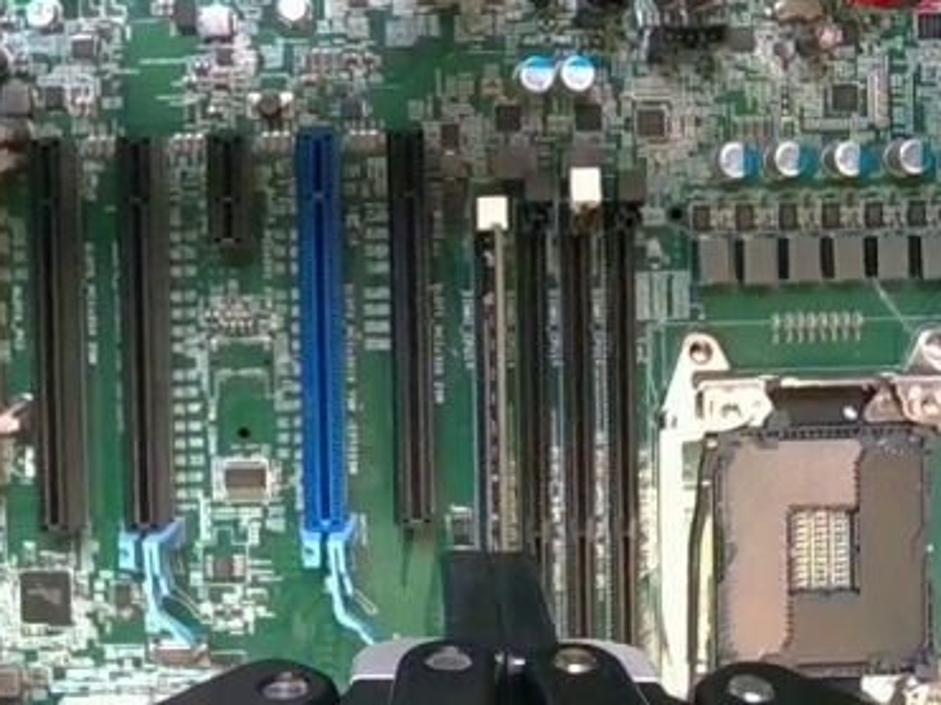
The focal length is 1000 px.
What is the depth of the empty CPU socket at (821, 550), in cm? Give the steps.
True size ≈ 5.0 cm
Endpoints: (716, 550), (927, 550)
Size in the image = 927 - 716 = 211 px
Distance = focal length · true size / size in the image = 1000 · 5.0 / 211 = 23.7 cm
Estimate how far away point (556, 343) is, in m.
0.23
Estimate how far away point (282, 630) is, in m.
0.24
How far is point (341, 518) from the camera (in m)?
0.23
